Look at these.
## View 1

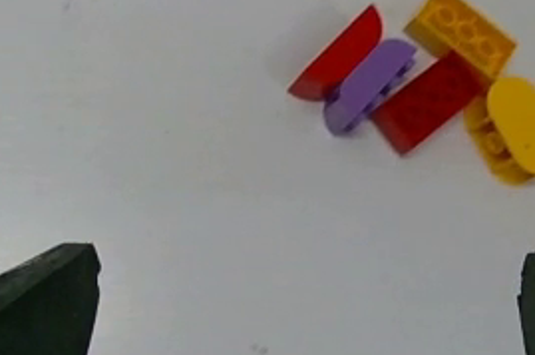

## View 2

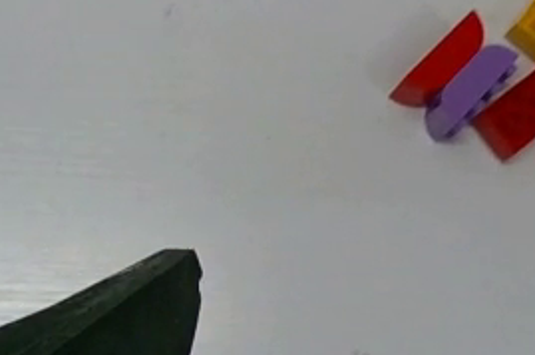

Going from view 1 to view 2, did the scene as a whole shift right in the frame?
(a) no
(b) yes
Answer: b
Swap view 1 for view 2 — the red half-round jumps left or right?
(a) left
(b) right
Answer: b
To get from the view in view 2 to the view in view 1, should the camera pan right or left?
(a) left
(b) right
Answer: b
